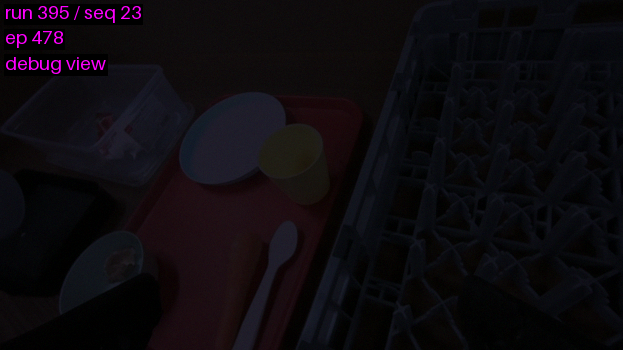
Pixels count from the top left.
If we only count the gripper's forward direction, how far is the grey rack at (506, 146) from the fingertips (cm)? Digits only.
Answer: 18.3
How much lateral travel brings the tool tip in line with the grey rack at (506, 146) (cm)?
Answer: 16.8 right
